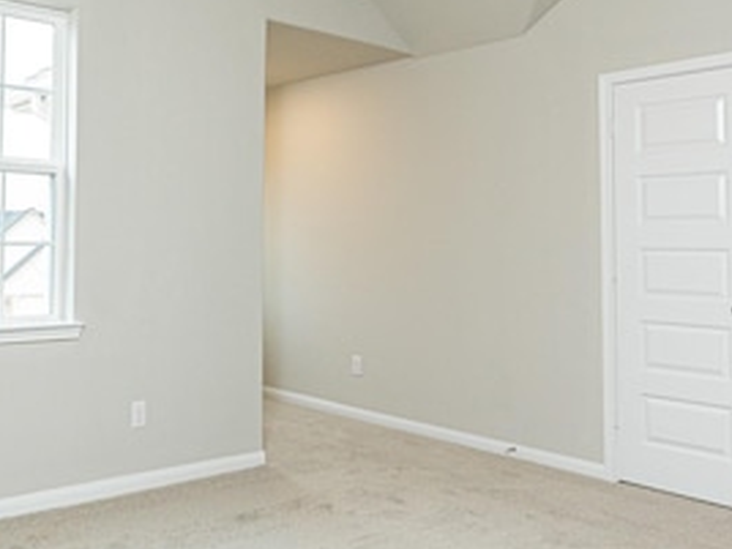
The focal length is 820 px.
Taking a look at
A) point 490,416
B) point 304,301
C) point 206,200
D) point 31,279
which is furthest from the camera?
point 304,301

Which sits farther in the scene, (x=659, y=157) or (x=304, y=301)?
(x=304, y=301)

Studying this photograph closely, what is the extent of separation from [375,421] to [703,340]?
6.57 ft

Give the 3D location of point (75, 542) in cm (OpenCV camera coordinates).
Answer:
(-112, 104, 308)

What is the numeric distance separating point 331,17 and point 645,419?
2665mm

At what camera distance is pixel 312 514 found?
3.65 meters

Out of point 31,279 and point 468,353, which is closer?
point 31,279

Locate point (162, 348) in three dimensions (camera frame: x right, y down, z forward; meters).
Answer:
(-0.99, 0.36, 3.94)

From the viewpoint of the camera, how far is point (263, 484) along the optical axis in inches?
159

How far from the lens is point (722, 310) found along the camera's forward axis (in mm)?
4317

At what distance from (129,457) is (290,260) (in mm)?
2547

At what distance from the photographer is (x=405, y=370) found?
5.42 meters

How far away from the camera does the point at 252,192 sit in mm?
4361

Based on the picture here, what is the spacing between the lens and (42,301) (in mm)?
3547

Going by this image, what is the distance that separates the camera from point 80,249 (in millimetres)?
3567

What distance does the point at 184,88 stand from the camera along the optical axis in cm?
399

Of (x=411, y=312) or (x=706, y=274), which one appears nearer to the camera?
(x=706, y=274)

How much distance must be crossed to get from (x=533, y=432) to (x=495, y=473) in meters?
0.46

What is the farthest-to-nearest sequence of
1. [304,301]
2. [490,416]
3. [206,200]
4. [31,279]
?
[304,301]
[490,416]
[206,200]
[31,279]

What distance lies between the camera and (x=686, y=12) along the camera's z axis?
4326 mm

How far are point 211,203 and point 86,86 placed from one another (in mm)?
917

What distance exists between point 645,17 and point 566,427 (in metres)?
2.13

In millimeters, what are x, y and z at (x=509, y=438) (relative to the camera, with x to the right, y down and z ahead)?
(741, 900, 4976)
